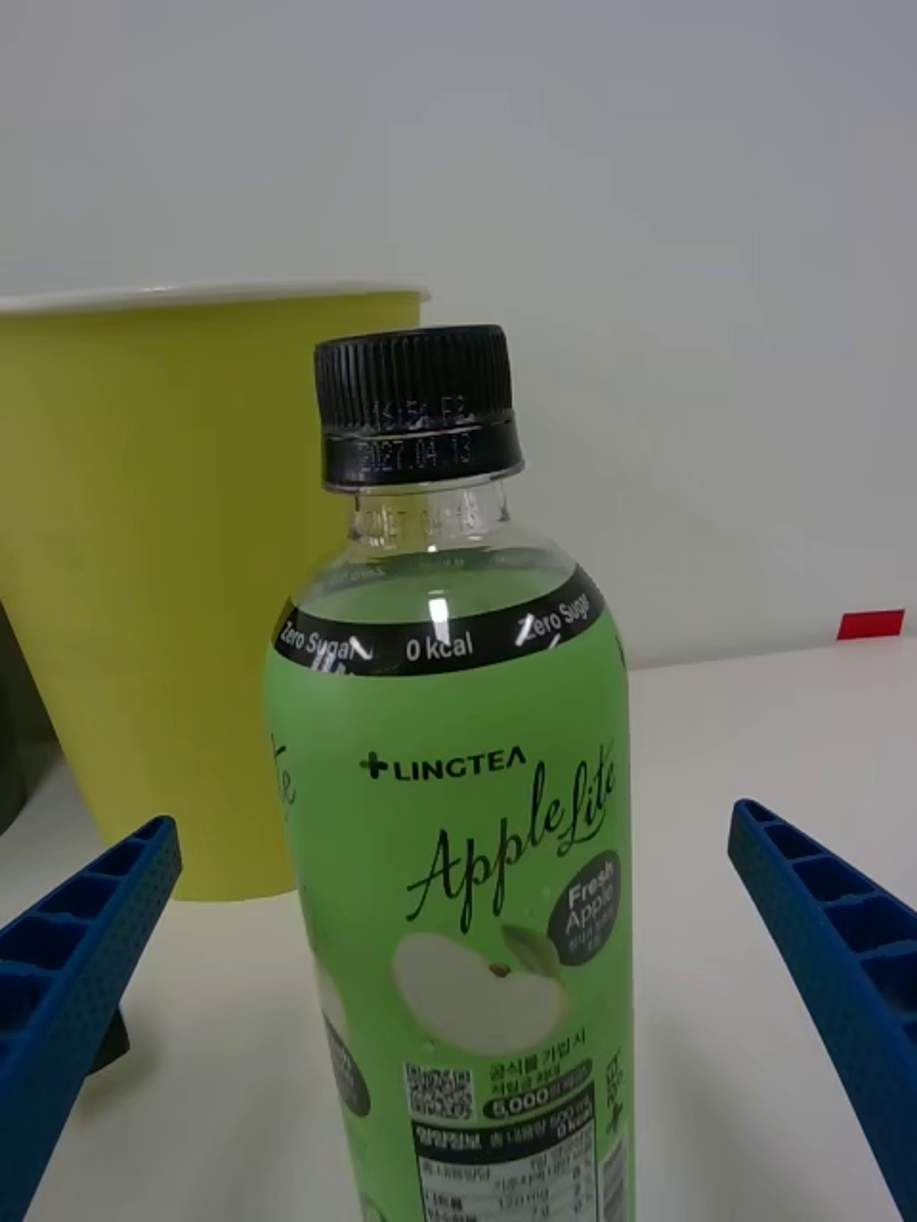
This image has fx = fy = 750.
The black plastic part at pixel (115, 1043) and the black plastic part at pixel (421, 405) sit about 21 cm from each other.
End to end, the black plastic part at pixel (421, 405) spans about 3 cm.
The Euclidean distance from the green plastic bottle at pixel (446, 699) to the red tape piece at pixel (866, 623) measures 48 cm.
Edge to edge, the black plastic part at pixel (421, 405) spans 2 cm.
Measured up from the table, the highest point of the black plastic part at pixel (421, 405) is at 21 cm.
